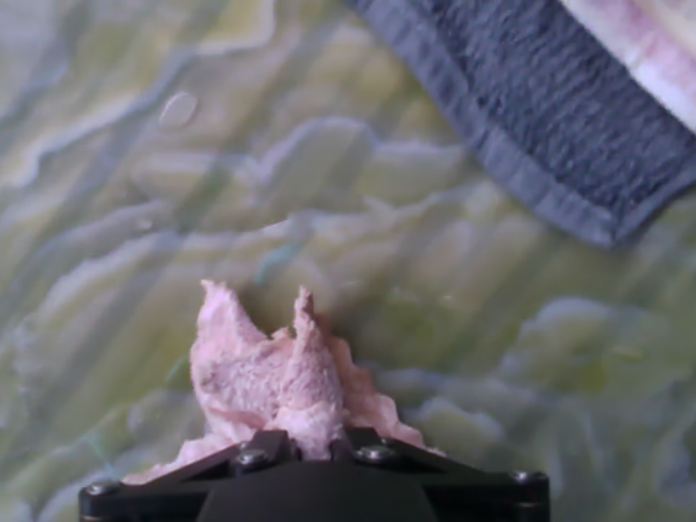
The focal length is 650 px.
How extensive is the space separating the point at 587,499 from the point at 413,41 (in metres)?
0.194

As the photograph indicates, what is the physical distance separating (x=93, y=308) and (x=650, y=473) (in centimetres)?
23.6

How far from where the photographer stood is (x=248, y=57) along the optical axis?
25.3 cm

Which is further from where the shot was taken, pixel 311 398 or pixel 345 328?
pixel 345 328

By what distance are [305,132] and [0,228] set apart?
0.134 m

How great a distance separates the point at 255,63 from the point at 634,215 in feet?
0.505

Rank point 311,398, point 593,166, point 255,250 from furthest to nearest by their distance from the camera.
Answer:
point 255,250 > point 593,166 > point 311,398

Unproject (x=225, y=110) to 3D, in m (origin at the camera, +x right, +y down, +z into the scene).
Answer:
(-0.048, -0.059, 0.257)

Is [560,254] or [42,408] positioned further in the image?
[42,408]

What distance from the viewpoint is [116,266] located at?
0.269 m

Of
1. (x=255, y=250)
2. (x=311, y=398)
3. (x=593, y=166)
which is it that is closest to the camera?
(x=311, y=398)

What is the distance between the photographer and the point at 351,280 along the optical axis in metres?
0.264

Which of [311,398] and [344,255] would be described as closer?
[311,398]

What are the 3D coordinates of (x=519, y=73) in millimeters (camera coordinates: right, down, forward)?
(62, -68, 241)

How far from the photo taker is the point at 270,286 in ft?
0.873

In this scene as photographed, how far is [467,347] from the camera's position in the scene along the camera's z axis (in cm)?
26.5

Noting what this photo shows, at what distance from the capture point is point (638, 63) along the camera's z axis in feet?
0.753

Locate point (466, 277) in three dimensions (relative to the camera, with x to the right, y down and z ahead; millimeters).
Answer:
(47, 7, 260)

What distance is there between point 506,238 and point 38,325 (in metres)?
0.197

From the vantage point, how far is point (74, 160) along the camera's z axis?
26.4cm

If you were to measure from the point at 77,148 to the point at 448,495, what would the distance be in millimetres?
211

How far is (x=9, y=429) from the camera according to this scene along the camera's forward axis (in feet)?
0.928

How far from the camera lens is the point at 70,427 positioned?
281mm
